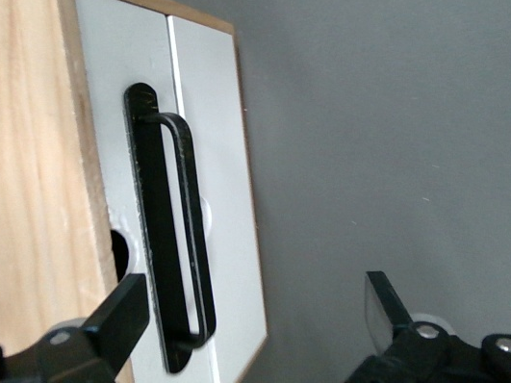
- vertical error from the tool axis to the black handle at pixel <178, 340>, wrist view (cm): down: 7
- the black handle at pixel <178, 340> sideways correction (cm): left: 6
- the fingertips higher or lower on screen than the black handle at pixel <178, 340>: higher
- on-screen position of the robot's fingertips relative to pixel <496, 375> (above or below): above
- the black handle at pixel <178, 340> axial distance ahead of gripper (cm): 9
